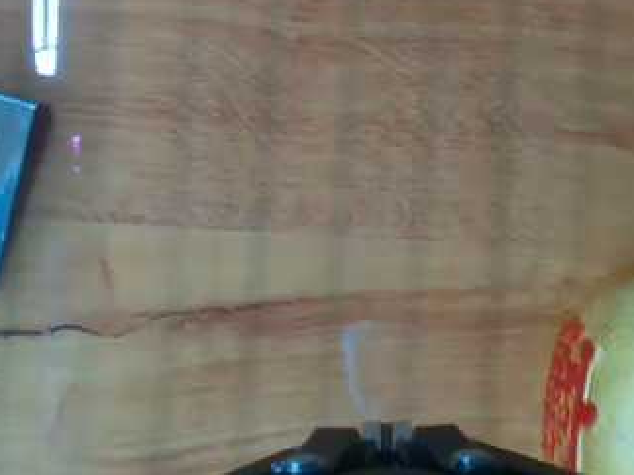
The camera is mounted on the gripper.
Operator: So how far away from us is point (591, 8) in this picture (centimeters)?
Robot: ~34.5 centimeters
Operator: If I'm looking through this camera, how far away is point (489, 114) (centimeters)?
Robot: ~34.9 centimeters
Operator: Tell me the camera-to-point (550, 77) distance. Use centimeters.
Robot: ~34.6 centimeters
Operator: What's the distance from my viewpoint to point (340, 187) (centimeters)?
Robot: ~35.5 centimeters
